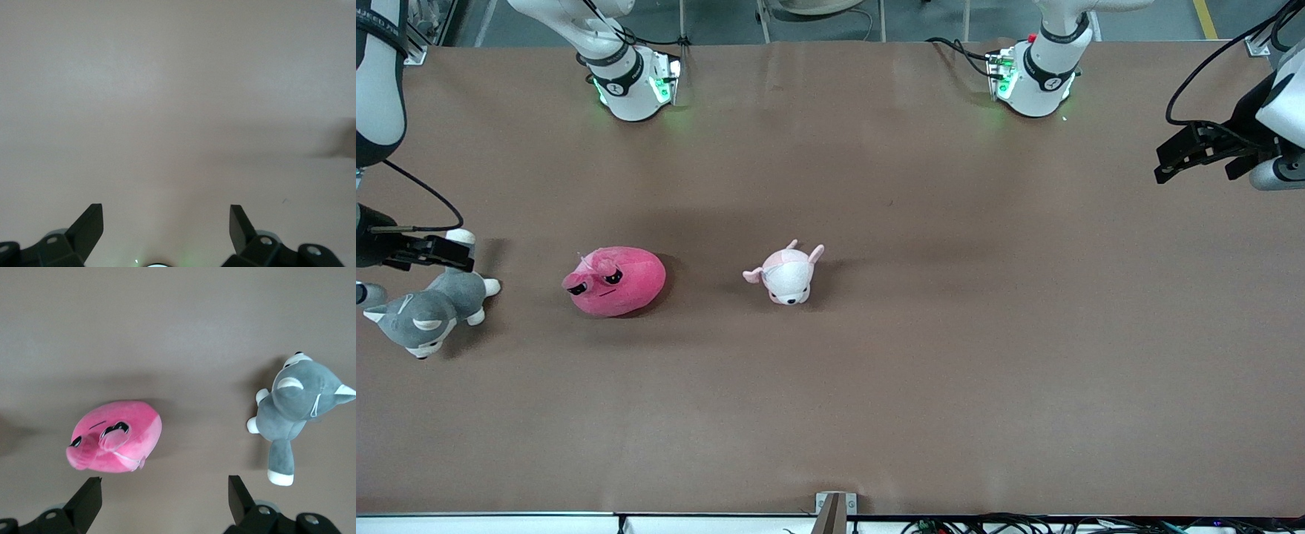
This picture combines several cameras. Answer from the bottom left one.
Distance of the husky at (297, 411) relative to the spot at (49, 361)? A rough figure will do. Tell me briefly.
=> Roughly 53 cm in a straight line.
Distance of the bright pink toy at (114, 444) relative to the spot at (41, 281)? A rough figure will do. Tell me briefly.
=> Roughly 39 cm in a straight line.
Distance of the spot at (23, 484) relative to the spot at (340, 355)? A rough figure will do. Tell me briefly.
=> Roughly 84 cm in a straight line.
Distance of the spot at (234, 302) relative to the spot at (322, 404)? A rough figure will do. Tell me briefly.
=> Roughly 28 cm in a straight line.
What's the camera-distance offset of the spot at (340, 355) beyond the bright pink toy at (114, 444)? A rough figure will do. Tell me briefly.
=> Estimated 17 cm.
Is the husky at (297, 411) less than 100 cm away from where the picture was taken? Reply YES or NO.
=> YES
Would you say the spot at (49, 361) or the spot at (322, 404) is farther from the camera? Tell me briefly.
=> The spot at (49, 361), I'd say.
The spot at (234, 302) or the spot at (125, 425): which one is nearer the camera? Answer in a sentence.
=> It's the spot at (125, 425).
